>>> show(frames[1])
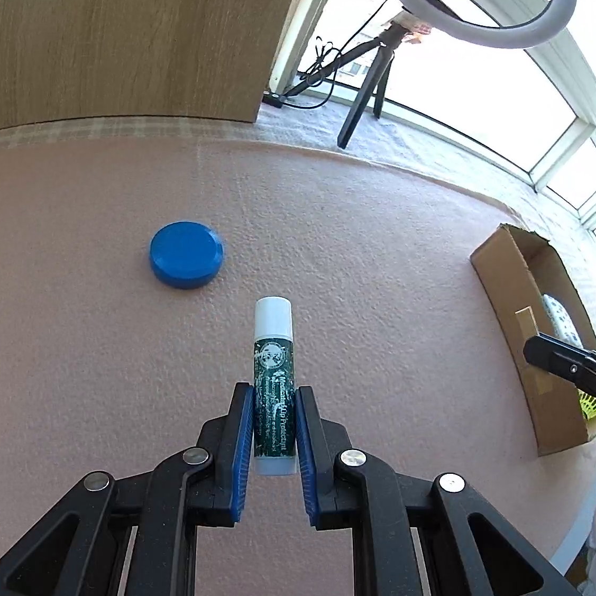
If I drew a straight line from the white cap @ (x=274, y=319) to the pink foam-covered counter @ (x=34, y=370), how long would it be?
They're about 142 millimeters apart.
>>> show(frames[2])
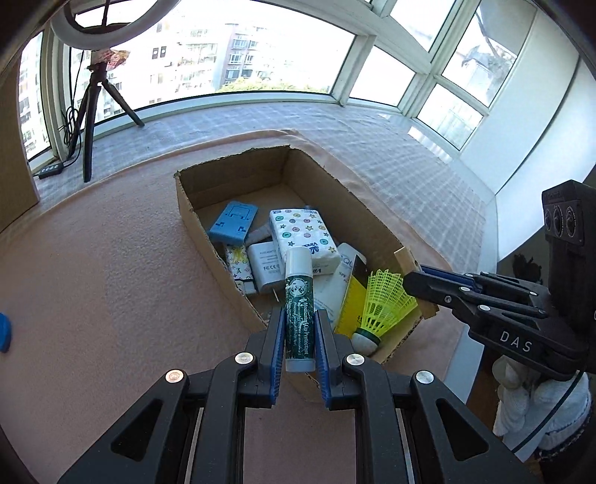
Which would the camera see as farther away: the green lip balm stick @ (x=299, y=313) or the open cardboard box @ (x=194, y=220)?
The open cardboard box is deeper.
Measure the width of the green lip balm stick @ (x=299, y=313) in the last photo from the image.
Looks like 15 millimeters.
